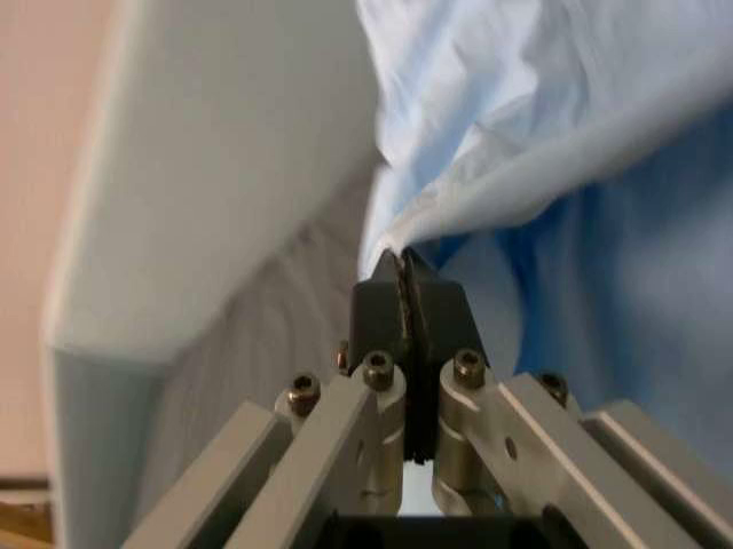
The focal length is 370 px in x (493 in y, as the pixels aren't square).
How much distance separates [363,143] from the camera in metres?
0.587

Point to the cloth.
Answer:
(537, 138)
